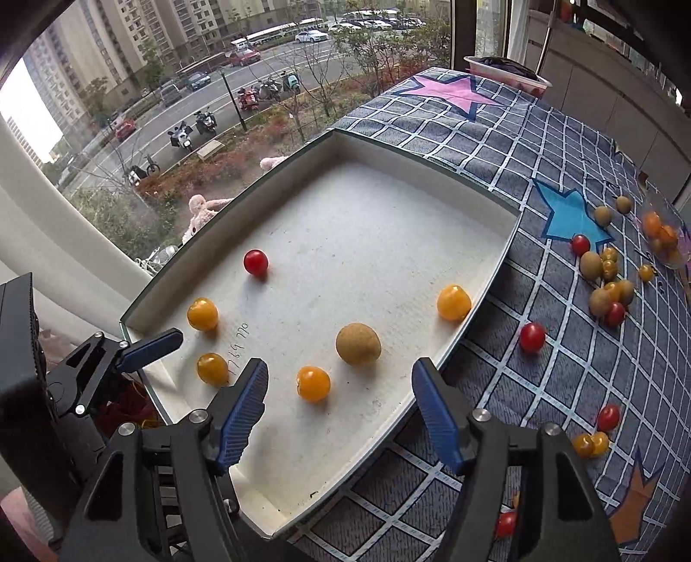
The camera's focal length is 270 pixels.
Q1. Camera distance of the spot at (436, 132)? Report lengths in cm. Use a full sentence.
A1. The z-distance from the camera to the spot at (436, 132) is 28.5 cm.

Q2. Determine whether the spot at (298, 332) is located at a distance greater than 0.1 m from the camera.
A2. Yes

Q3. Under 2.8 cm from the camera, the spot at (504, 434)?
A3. No

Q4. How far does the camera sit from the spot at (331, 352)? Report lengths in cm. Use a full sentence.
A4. The spot at (331, 352) is at a depth of 17.8 cm.

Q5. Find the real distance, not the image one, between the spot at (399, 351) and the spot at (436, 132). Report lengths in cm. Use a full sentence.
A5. The estimated distance from the spot at (436, 132) to the spot at (399, 351) is 28.9 cm.

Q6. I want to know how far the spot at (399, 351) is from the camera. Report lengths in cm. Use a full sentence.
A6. The spot at (399, 351) lies at roughly 17.3 cm from the camera.

